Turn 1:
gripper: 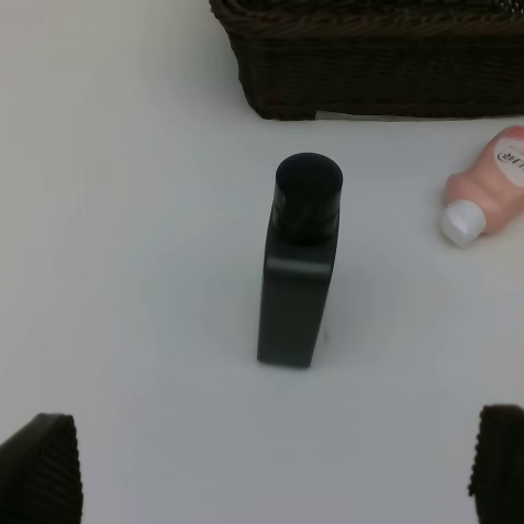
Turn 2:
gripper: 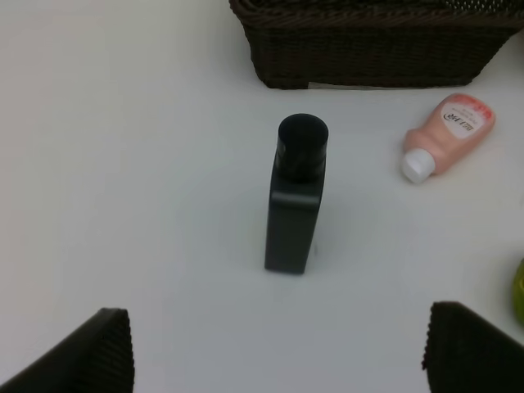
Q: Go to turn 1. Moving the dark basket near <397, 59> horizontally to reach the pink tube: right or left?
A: right
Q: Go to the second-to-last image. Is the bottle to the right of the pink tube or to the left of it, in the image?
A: left
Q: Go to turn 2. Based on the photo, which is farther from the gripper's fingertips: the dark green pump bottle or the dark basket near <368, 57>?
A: dark basket
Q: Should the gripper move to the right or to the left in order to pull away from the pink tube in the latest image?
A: left
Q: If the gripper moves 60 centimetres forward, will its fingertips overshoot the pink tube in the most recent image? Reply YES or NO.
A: YES
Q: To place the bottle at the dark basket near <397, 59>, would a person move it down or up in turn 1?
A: up
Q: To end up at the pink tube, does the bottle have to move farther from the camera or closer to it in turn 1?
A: farther
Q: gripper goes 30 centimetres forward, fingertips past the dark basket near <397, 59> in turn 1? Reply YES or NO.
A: NO
